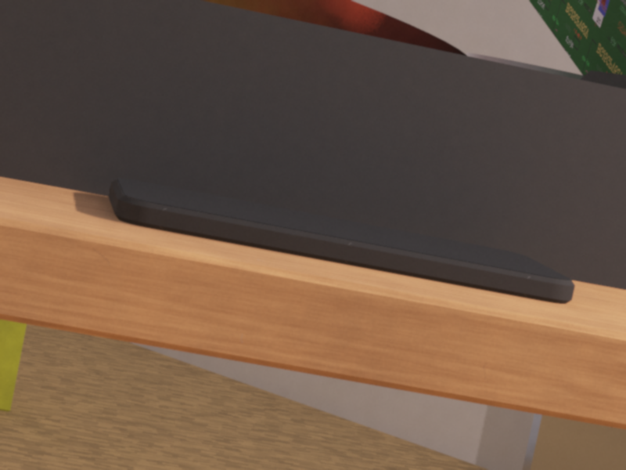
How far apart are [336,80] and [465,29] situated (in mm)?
3563

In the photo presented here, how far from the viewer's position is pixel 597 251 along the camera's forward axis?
0.69 meters

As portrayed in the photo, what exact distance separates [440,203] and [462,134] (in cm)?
2.7

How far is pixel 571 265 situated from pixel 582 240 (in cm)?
1.0

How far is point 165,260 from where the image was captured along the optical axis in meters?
0.53

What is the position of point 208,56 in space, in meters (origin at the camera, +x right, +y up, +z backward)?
(-0.037, 0.064, -0.652)

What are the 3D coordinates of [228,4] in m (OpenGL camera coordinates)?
(-0.035, 0.097, -0.764)

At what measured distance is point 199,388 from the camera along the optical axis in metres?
4.35

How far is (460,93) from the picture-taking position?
2.210ft

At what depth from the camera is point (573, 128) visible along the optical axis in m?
0.69

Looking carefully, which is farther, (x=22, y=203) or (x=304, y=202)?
(x=304, y=202)

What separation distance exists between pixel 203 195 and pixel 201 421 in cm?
337.1

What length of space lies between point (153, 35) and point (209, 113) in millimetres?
34

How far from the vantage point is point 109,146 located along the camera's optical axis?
649 millimetres

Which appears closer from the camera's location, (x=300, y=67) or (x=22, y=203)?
(x=22, y=203)

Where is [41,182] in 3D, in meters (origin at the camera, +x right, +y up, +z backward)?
(-0.096, 0.018, -0.645)

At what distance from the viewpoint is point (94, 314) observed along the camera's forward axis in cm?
53.0

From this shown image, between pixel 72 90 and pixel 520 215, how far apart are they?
174mm

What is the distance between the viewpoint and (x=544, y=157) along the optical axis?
2.244ft

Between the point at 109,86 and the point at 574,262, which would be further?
the point at 574,262

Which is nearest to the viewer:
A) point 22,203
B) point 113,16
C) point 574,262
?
point 22,203

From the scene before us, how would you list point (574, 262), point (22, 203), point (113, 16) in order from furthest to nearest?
point (574, 262) > point (113, 16) > point (22, 203)

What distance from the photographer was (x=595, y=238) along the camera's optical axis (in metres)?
0.69
